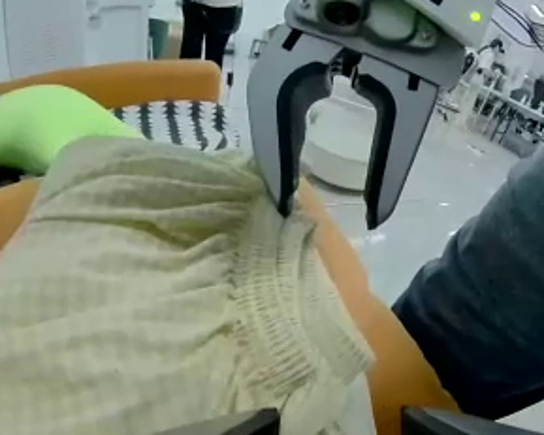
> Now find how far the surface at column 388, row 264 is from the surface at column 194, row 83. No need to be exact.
About 91 cm
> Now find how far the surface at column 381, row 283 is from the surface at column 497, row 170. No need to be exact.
About 244 cm
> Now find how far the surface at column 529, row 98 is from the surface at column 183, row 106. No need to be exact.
About 507 cm
